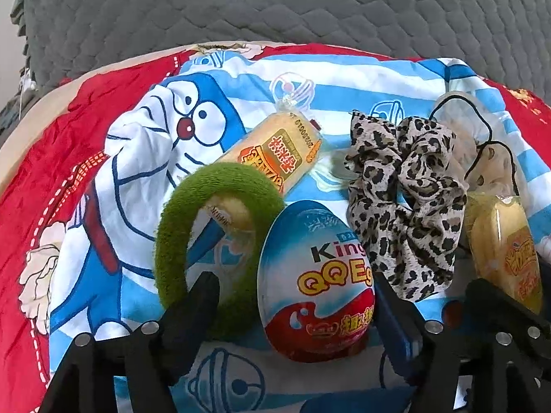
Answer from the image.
Query: A person facing toward the camera: which side of the leopard scrunchie seen at 412,245 is the small yellow snack seen at 501,243 on for them, right or left?
Result: left
Query: The leopard scrunchie seen at 412,245 is not as close as the Kinder egg seen at 315,296 to which side edge of the photo, right or left?
Result: left
Query: After rotating the image 180 degrees, does the small yellow snack seen at 501,243 appear to the left of the Kinder egg seen at 315,296?
Result: yes
